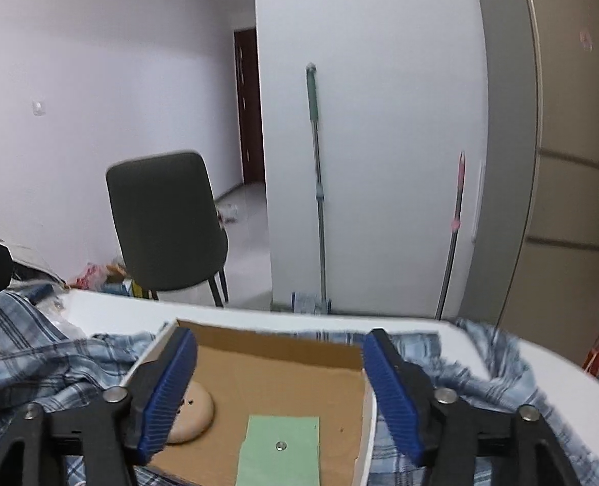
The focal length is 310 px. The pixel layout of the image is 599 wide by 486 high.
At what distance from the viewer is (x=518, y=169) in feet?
2.58

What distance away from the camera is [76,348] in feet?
0.96

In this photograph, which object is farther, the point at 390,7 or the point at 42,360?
the point at 390,7

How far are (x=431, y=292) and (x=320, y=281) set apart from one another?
21.76 inches

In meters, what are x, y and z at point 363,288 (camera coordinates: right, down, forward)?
(0.310, 0.217, 1.485)

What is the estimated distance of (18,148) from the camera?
3.674 feet

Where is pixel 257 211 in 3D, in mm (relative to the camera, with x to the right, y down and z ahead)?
(-445, -341, 3345)

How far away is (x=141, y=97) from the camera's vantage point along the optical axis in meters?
2.09

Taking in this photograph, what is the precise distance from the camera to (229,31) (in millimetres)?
3312

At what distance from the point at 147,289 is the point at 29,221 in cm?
94.6

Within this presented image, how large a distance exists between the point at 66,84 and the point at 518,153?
2.30m

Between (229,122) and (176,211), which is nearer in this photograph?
(176,211)

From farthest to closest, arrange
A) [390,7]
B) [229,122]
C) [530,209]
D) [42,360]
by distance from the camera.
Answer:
[229,122], [390,7], [530,209], [42,360]

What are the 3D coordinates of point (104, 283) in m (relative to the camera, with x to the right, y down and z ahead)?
(-1.184, 0.245, 1.635)

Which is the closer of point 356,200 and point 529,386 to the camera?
point 529,386

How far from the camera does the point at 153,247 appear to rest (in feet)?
3.46

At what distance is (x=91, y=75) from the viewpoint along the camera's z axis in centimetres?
153.2

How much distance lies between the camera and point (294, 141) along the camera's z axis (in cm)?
128.5

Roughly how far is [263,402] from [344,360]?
101 millimetres

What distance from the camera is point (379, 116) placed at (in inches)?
45.82

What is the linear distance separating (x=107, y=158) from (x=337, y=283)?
1.76 m

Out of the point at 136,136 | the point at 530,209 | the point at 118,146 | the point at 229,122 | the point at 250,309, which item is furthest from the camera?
the point at 229,122

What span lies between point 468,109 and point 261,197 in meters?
2.94
